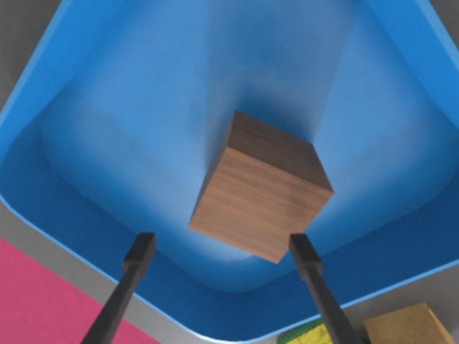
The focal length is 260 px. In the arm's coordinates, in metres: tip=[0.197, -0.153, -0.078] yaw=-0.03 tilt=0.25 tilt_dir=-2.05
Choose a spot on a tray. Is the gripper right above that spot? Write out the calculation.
Tray: at (279, 56)
Where the gripper would land: (225, 222)
Gap right in the image ~ 0.021 m
Gap up in the image ~ 0.065 m
Image right, in the arm's axes = (cos(yaw), sin(yaw)) = (cos(-0.03), sin(-0.03)) = (1.000, -0.030)
Image up, in the arm's axes = (-sin(yaw), cos(yaw)) = (0.030, 1.000)
Move = gap right * image right + gap up * image up = 0.021 * (1.000, -0.030) + 0.065 * (0.030, 1.000) = (0.023, 0.064) m
New position = tip + move = (0.197, -0.153) + (0.023, 0.064) = (0.220, -0.089) m
Length of the move = sqrt(0.023**2 + 0.064**2) = 0.068 m
Lined up (within 0.02 m)? 0.068 >= 0.02, so no
